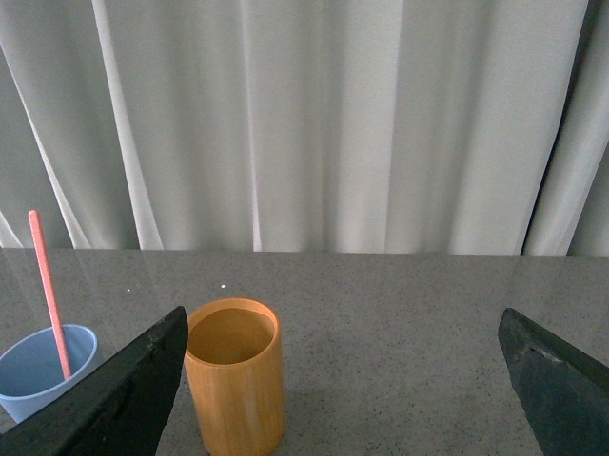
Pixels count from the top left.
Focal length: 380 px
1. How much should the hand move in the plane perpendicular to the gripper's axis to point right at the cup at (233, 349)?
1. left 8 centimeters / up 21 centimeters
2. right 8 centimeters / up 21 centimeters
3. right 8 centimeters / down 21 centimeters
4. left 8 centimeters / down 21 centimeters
4
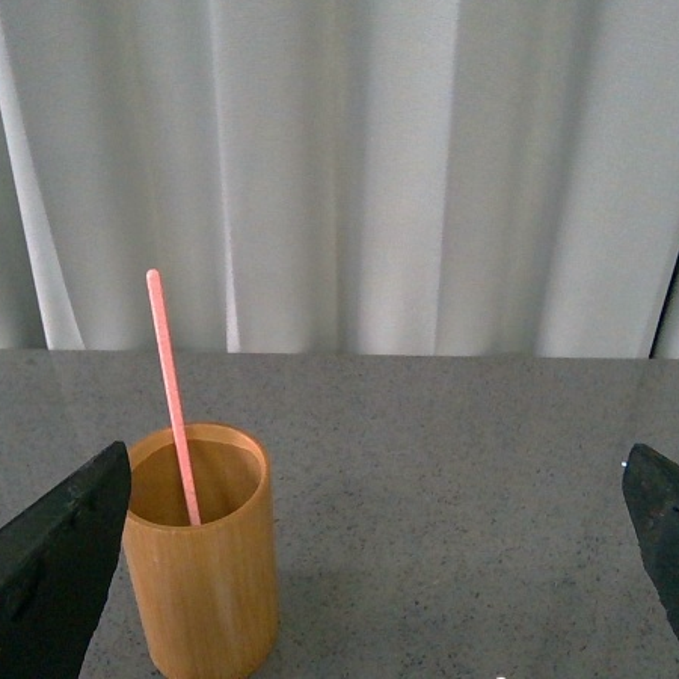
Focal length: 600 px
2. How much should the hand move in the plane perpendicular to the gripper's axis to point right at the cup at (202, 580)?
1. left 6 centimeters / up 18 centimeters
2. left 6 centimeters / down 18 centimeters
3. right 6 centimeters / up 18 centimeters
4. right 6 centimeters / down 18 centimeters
2
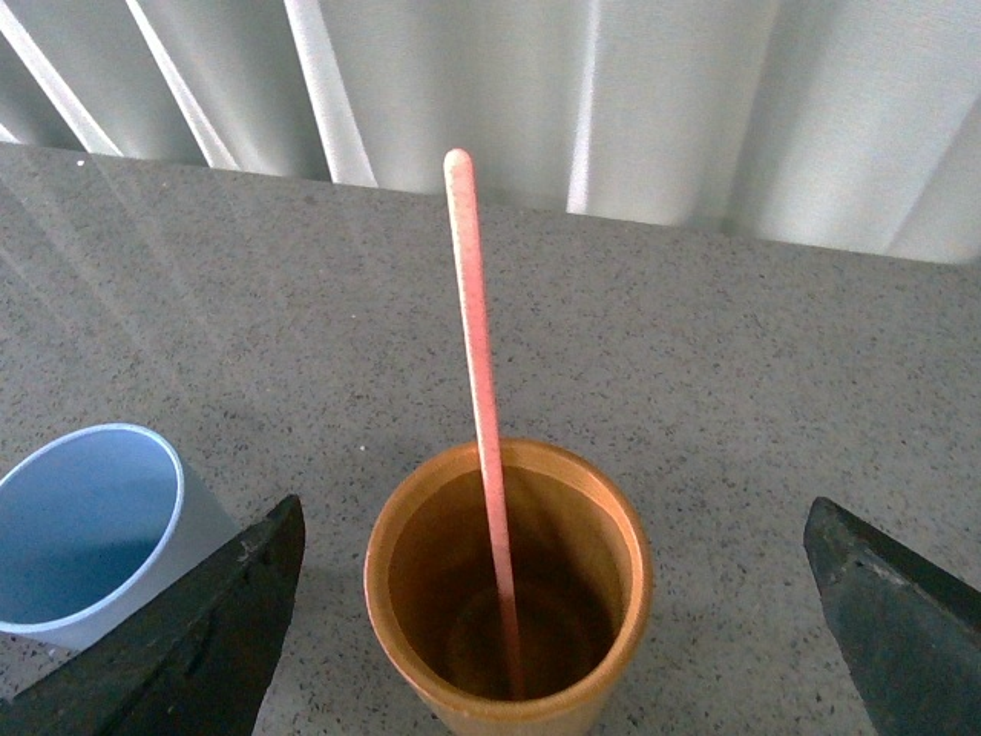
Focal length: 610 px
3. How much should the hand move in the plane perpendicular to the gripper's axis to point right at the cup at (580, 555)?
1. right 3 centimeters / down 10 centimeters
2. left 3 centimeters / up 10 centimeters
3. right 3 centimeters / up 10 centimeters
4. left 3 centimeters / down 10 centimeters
1
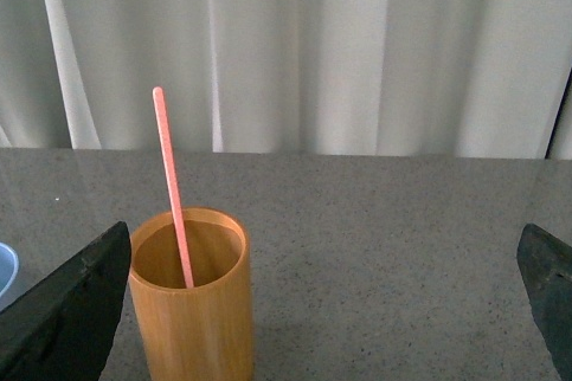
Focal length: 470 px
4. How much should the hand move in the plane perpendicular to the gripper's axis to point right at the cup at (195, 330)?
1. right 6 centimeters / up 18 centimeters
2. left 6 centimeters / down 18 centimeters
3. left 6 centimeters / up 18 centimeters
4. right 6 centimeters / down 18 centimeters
2
